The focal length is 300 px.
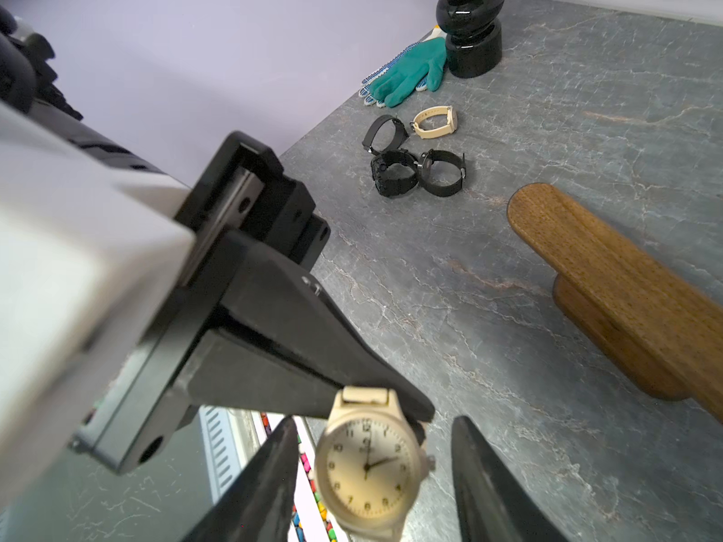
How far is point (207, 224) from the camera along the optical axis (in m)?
0.090

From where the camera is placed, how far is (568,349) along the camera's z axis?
0.924 ft

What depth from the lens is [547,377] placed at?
278 millimetres

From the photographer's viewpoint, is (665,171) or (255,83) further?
(255,83)

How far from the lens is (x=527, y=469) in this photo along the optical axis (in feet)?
0.842

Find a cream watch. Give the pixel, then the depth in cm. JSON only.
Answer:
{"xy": [370, 463], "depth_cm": 8.1}

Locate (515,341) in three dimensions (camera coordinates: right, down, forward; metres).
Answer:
(0.156, 0.066, 0.302)

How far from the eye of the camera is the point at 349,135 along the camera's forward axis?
0.566 metres

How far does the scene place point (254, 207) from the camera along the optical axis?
0.354 ft

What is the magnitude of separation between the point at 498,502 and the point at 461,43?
1.909ft

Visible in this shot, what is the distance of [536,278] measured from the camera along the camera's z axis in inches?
12.59

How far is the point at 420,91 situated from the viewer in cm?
54.5

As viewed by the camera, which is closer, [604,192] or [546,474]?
[546,474]

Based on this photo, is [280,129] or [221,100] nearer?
[221,100]

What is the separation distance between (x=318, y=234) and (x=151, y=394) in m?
0.080

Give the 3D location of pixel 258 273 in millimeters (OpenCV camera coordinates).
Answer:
(-28, 0, 85)

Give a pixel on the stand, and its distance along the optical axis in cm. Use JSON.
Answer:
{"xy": [667, 309], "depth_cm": 19.7}

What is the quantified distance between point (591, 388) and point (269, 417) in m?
0.339

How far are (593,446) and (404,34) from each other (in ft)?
2.448
